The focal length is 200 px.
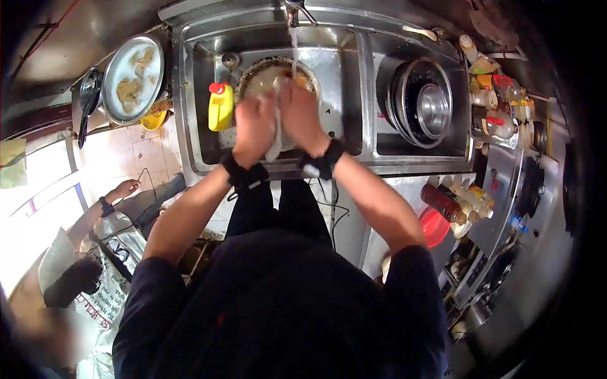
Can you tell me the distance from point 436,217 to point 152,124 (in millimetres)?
1616

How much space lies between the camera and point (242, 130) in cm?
29.3

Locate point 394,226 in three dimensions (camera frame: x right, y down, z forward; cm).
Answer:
(18.6, 6.5, 28.1)

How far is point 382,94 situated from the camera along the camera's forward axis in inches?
25.00

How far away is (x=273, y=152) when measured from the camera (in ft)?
1.051

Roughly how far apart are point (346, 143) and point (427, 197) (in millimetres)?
379

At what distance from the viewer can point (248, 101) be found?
0.939 feet

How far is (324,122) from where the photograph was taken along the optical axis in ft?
2.313

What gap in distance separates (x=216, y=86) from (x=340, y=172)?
1.282ft

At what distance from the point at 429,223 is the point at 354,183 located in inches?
24.57

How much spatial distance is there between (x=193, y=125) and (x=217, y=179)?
1.064 feet

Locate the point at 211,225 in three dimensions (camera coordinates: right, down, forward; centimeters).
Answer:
(-58.0, 30.8, 149.8)

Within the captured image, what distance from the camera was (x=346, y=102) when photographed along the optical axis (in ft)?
2.166

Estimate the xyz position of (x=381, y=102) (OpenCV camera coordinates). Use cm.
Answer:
(39.7, -34.3, 65.3)

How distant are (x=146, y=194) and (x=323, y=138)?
0.867 m

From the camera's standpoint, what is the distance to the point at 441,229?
2.092 ft

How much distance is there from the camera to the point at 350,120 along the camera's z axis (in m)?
0.665

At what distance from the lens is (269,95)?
285 millimetres
